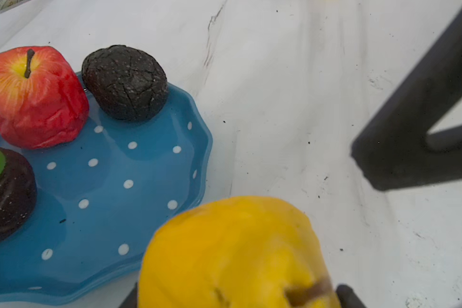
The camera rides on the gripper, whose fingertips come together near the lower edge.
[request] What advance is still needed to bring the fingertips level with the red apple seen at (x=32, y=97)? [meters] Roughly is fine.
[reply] Around 0.14 m to go.
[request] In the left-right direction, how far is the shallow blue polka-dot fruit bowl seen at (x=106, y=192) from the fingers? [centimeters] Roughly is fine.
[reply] Looks like 10 cm to the left.
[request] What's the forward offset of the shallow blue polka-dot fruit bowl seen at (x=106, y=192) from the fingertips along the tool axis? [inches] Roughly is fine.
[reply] That'd be 5 in.
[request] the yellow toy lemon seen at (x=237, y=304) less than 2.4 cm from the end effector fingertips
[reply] no
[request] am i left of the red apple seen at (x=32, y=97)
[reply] no
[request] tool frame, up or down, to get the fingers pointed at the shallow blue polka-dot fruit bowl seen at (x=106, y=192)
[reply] Move down.
